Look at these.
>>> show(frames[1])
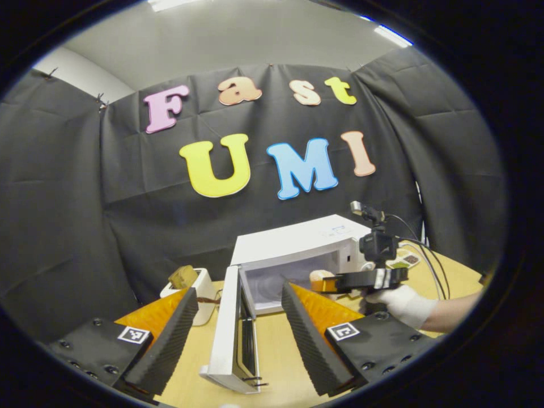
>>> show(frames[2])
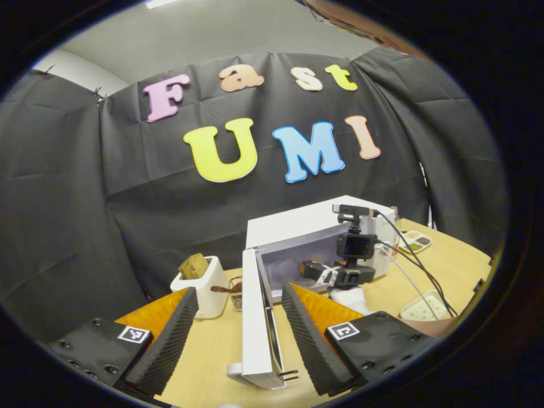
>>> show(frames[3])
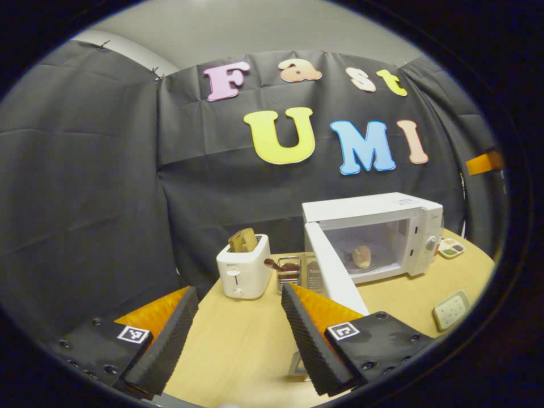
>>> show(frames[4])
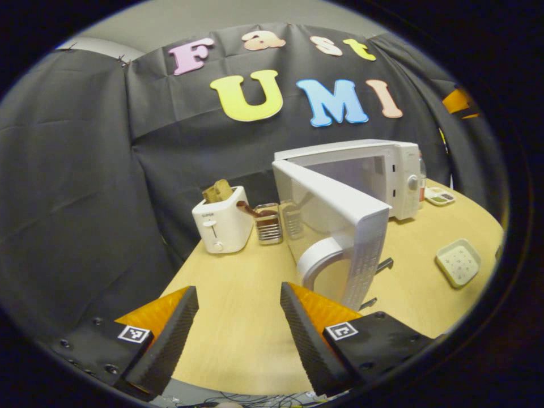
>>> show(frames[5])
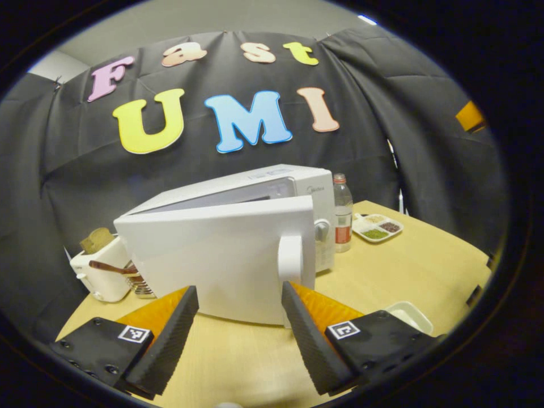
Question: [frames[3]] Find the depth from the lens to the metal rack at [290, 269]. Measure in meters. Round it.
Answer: Its depth is about 0.54 m.

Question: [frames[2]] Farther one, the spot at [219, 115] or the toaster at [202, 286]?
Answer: the spot at [219, 115]

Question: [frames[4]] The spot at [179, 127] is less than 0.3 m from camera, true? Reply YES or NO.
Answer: NO.

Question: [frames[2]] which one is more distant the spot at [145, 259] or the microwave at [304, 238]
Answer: The more distant is the spot at [145, 259].

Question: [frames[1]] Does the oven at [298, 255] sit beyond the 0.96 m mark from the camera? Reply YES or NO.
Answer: NO.

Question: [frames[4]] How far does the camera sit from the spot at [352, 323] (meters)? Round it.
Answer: Looks like 0.07 m.

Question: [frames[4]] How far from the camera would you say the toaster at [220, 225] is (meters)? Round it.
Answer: About 0.52 m from the camera.

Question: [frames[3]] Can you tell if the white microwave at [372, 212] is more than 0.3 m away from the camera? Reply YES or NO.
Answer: YES.

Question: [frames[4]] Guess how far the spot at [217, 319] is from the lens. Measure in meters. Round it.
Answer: It's about 0.30 m away.

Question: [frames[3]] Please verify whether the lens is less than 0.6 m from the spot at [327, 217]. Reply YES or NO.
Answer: YES.

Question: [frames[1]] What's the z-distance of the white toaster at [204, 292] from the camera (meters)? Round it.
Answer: Close to 0.57 m.

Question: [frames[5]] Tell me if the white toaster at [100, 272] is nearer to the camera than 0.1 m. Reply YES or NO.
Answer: NO.

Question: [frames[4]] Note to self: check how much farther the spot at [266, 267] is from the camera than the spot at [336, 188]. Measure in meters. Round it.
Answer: Approximately 0.29 m.

